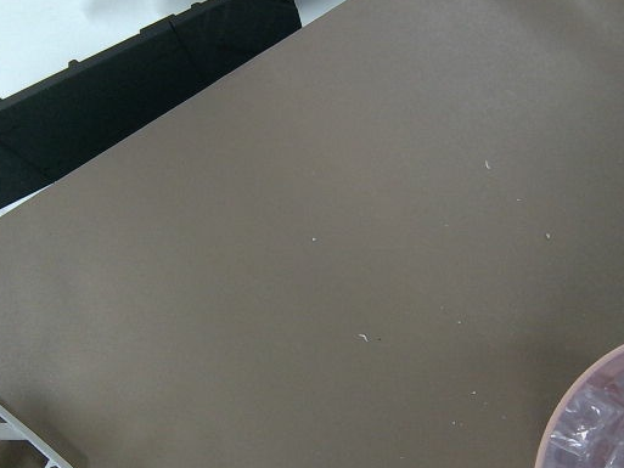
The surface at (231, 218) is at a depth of 465 mm.
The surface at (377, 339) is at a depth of 414 mm.
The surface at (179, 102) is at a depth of 553 mm.
